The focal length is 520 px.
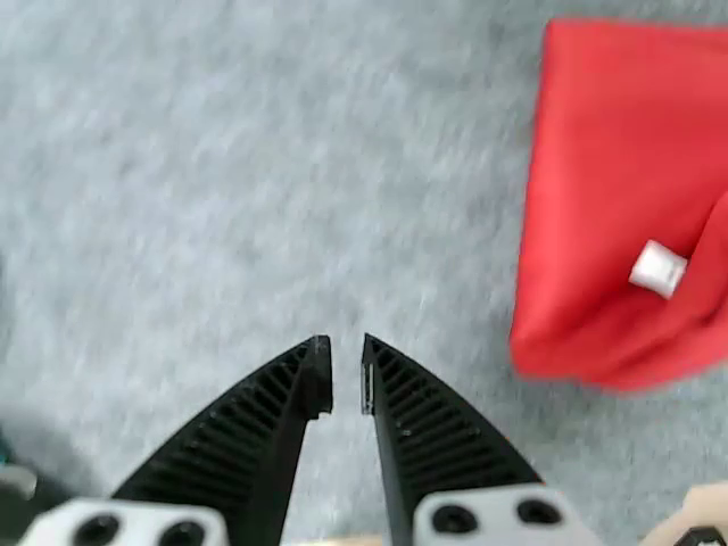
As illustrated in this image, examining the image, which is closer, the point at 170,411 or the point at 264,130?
the point at 264,130

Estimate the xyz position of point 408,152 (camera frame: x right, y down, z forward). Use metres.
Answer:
(0.023, -0.045, 0.202)

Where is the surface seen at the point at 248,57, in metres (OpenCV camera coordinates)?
(-0.037, -0.077, 0.189)

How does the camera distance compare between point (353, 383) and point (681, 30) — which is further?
point (353, 383)

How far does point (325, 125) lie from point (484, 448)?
0.466 feet

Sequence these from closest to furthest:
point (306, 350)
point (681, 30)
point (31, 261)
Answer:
point (306, 350) < point (681, 30) < point (31, 261)

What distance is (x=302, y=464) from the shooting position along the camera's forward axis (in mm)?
258

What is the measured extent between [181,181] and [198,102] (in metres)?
0.032

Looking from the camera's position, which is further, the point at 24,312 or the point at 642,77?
the point at 24,312

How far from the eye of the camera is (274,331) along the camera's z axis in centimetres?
23.2

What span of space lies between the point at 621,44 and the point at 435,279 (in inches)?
4.28

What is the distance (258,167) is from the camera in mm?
205

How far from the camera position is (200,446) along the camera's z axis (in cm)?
9.2

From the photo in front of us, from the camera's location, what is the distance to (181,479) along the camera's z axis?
0.279 ft

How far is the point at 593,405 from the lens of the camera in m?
0.244

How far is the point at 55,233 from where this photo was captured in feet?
0.706

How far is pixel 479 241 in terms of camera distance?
0.216m

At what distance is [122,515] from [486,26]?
0.601ft

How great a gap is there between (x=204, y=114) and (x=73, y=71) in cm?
4.9

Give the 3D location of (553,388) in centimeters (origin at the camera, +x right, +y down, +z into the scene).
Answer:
(9.4, 5.5, 24.1)

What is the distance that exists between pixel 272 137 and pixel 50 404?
169 millimetres

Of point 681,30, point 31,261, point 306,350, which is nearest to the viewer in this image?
point 306,350

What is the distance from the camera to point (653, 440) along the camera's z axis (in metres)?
0.250
